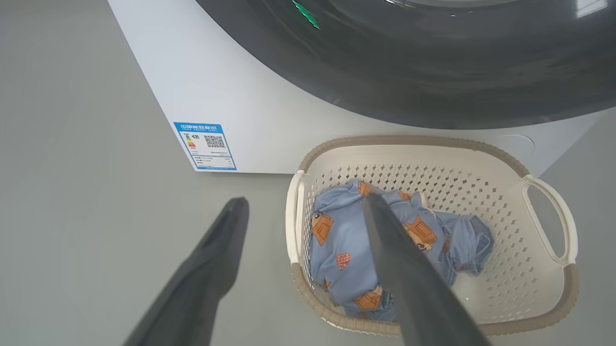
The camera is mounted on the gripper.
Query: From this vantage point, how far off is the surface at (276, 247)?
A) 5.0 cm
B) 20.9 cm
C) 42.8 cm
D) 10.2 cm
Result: C
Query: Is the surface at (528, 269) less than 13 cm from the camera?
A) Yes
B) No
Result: B
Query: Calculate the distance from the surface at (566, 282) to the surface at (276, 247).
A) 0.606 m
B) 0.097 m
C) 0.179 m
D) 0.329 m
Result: D
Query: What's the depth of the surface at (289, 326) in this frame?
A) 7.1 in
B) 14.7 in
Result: B
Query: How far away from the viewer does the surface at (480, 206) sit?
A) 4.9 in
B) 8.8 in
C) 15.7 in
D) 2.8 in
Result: C
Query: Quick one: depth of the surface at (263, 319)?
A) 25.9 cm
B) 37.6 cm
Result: B
